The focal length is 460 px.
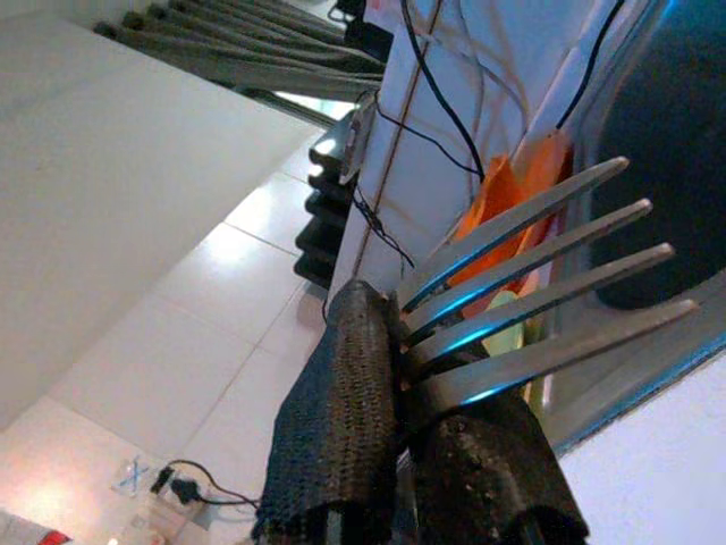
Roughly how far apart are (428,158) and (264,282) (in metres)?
0.567

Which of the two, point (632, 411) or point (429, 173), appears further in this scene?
point (429, 173)

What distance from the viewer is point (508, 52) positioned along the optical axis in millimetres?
533

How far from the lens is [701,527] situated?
0.124m

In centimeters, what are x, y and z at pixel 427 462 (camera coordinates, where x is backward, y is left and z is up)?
(-6.3, -0.9, -2.7)

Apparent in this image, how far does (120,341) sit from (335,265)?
47.0cm

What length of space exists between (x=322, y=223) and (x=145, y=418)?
506mm

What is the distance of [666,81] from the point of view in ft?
1.291

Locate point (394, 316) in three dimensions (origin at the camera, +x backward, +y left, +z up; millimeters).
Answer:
(-85, -6, -9)

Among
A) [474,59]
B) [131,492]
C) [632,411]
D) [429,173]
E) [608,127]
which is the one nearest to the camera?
[632,411]

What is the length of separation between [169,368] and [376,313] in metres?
0.946

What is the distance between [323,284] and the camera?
1.004 meters

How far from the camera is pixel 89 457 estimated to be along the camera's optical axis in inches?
31.41

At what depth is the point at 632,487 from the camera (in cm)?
15.7

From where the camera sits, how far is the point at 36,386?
854mm

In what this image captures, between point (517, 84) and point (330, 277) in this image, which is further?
point (330, 277)

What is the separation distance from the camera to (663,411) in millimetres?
158
